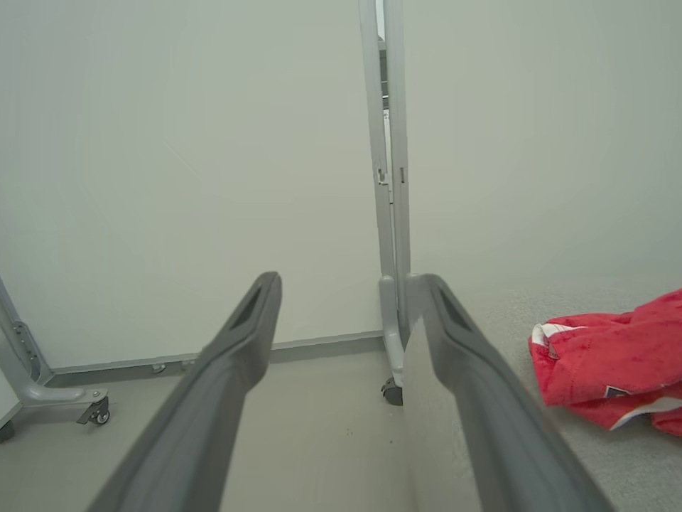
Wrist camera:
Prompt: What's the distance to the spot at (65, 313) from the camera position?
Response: approx. 34 in

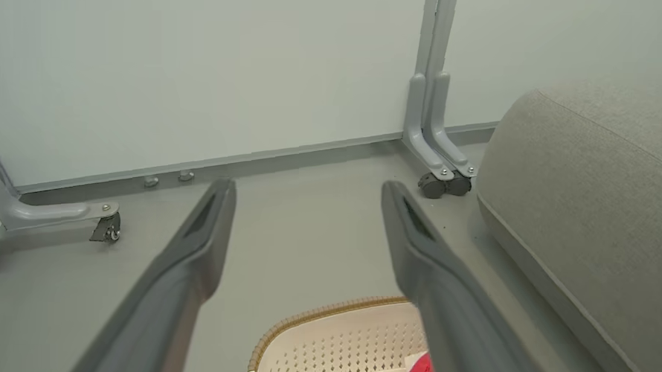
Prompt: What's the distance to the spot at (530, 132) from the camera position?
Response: approx. 23 in

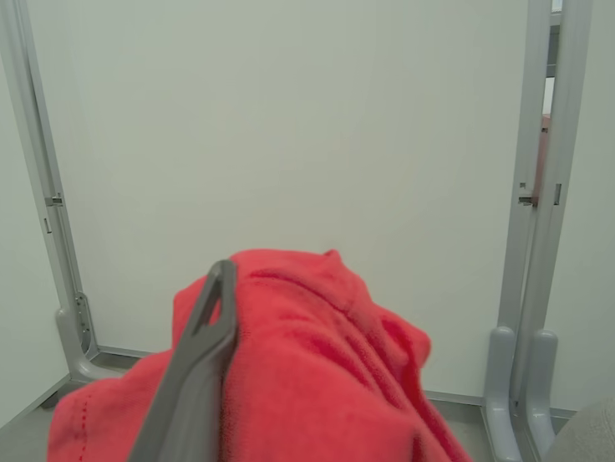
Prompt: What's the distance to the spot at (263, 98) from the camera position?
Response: approx. 31 in

